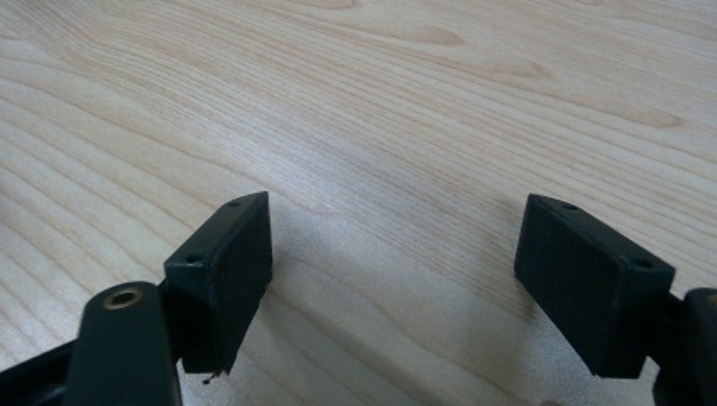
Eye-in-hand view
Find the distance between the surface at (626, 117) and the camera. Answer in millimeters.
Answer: 129 mm
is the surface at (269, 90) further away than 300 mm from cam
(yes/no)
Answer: no
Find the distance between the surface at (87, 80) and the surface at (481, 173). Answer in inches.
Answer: 5.9 in
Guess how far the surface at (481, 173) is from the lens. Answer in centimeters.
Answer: 11.8 cm
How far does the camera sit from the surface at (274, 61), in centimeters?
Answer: 14.4 cm
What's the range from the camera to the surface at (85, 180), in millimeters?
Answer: 118 mm
